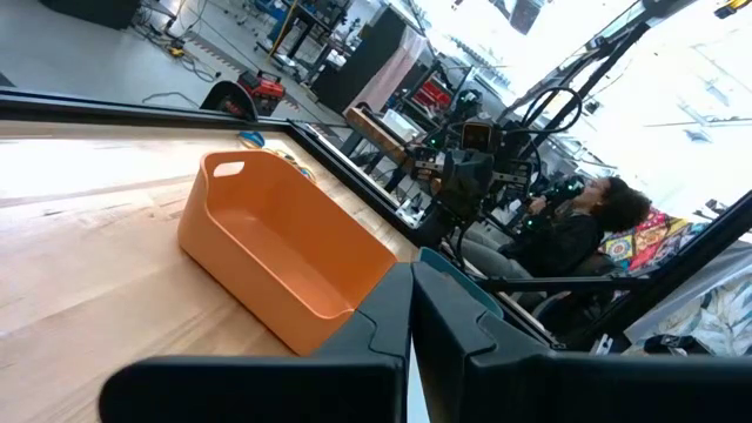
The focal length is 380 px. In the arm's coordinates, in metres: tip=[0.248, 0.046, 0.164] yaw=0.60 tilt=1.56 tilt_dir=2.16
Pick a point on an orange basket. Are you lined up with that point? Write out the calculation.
Orange basket: at (280, 246)
Spot straight below the gripper: below the image
Gap right in the image ≈ -0.019 m
Gap up in the image ≈ 0.295 m
Image right, in the arm's axes = (cos(yaw), sin(yaw)) = (cos(0.60), sin(0.60)) = (0.825, 0.565)
Image up, in the arm's axes = (-sin(yaw), cos(yaw)) = (-0.565, 0.825)
Move = gap right · image right + gap up · image up = -0.019 · (0.825, 0.565) + 0.295 · (-0.565, 0.825) = (-0.182, 0.233) m
Target = tip + move = (0.248, 0.046) + (-0.182, 0.233) = (0.066, 0.279) m
Distance to move = √((-0.182)² + 0.233²) = 0.296 m
Lined up (within 0.02 m)? 0.296 ≥ 0.02, so no
